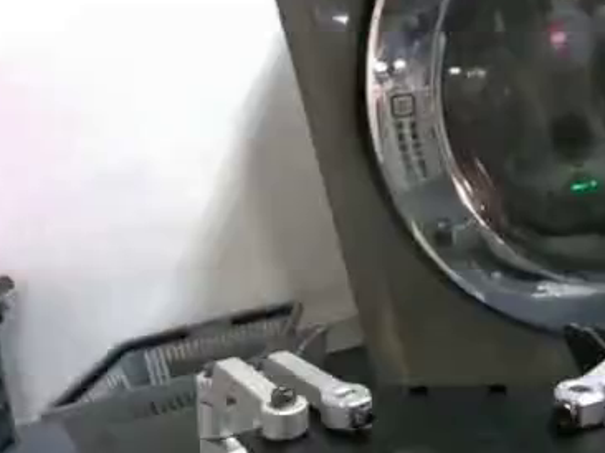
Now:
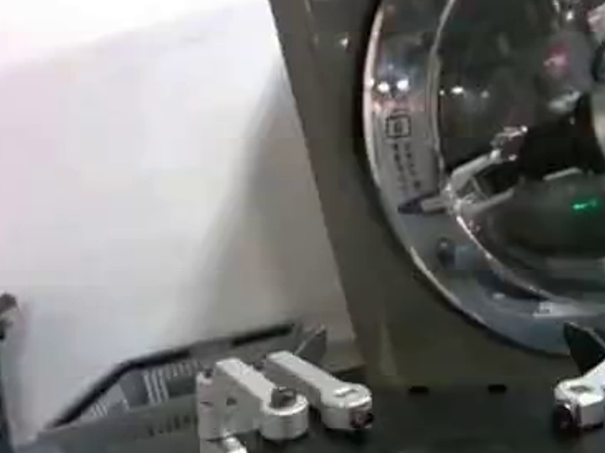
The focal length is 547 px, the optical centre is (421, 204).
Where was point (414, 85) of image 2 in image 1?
[416, 63]
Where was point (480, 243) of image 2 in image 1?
[485, 223]
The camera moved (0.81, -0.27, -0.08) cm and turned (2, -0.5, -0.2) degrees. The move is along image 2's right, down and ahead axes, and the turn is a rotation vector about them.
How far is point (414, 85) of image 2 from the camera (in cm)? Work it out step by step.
Same point in image 1: (416, 63)
Lens distortion: small
Corrected for the turn = (416, 63) rotated by (-2, 0.5, 0.2) degrees = (421, 83)
Shift in x = 421 − 414 = 7 px, too small to triangulate
Depth ≈ 52.3 cm
